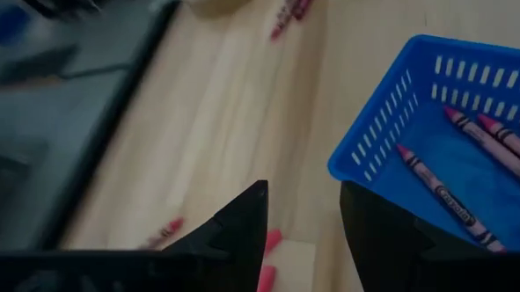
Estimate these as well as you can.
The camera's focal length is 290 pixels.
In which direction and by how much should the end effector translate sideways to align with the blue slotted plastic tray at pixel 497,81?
120 mm right.
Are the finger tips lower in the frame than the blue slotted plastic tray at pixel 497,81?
Yes.
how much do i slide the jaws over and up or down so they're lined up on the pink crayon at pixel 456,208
96 mm right; 41 mm down.
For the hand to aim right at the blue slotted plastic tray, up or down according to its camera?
Up.
